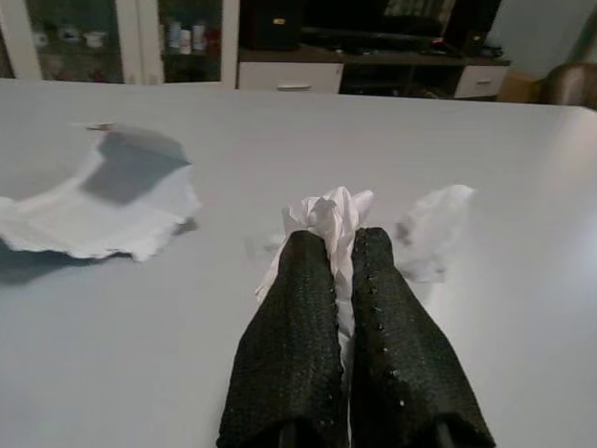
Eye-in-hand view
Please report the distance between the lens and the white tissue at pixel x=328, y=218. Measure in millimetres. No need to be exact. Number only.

93

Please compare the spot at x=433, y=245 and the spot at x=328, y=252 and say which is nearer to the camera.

spot at x=328, y=252

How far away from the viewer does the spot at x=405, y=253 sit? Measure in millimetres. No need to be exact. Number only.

281

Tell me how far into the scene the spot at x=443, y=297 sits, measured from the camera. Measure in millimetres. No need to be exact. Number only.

273

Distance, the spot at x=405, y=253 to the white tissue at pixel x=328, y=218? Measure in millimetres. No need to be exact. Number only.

202

